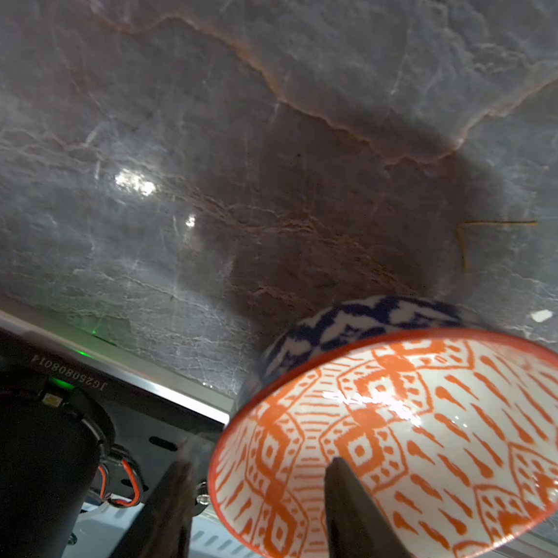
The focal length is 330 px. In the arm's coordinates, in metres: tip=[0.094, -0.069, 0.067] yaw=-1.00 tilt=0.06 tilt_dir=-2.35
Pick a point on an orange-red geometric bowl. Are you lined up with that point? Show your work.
Orange-red geometric bowl: pixel (406, 443)
Where the gripper would land: (256, 338)
Error right in the picture ~ 0.065 m
Error up in the picture ~ -0.037 m
Picture right, in the arm's axes = (cos(yaw), sin(yaw)) = (cos(-1.00), sin(-1.00)) = (0.540, -0.841)
Picture up, in the arm's axes = (-sin(yaw), cos(yaw)) = (0.841, 0.540)
Move = error right * picture right + error up * picture up = 0.065 * (0.540, -0.841) + (-0.037) * (0.841, 0.540) = (0.004, -0.075) m
Target = tip + move = (0.094, -0.069) + (0.004, -0.075) = (0.098, -0.144) m
Length of the move = sqrt(0.004**2 + (-0.075)**2) = 0.075 m
Lined up (within 0.02 m)? 0.075 >= 0.02, so no
